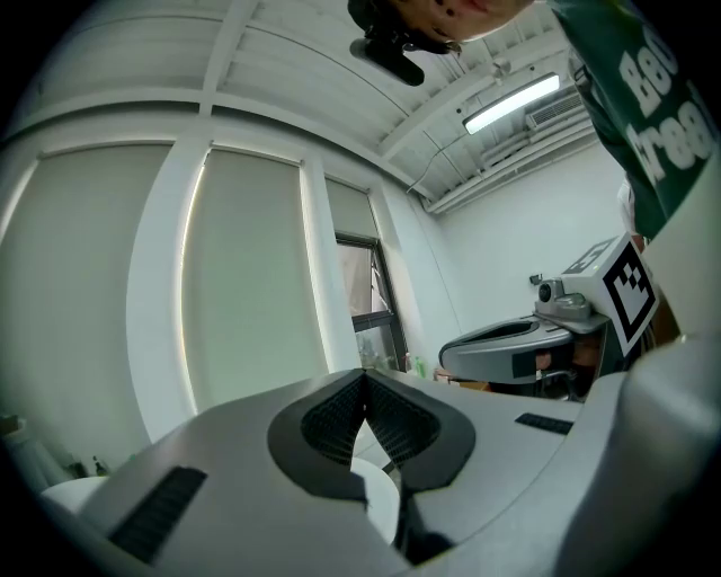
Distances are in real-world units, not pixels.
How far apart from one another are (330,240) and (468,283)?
224.2 cm

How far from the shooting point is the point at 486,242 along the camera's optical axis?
2150 millimetres

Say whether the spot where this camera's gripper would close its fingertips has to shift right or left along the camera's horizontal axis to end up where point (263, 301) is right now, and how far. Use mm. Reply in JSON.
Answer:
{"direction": "left", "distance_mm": 556}

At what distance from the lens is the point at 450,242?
8.254 ft

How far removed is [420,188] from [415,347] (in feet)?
6.777

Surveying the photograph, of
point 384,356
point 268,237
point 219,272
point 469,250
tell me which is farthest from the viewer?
point 469,250

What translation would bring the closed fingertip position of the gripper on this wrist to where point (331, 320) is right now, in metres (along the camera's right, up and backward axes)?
(-0.183, -0.133, -0.861)

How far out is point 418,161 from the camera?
1.812 m

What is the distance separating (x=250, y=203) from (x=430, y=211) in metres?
2.396

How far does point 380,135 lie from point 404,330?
2001mm

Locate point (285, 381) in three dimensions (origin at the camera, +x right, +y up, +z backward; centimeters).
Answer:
(-41.8, -51.0, -82.1)

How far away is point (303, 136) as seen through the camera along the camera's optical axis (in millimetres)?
1153

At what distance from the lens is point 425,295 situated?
1620 mm

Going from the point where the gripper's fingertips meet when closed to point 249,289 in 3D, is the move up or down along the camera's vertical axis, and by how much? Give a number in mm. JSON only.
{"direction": "up", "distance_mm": 51}

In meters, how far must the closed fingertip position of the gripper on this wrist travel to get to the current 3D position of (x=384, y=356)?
1.651

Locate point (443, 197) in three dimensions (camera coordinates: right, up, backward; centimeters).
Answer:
(123.9, 138.7, -227.5)

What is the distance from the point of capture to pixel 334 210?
1.426 meters

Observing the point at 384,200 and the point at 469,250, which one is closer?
the point at 384,200

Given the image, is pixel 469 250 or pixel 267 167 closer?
pixel 267 167

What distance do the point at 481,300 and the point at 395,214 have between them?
1.775m

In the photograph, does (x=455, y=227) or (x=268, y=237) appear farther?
(x=455, y=227)

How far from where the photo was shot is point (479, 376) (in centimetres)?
11.1

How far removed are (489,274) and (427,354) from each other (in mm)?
1663

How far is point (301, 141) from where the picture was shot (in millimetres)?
1121

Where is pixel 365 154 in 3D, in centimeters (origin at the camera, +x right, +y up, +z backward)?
(3.6, 132.6, -143.5)

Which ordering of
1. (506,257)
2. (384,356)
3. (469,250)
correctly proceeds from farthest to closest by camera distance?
(469,250), (506,257), (384,356)

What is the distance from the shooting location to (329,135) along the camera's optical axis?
1.153 m
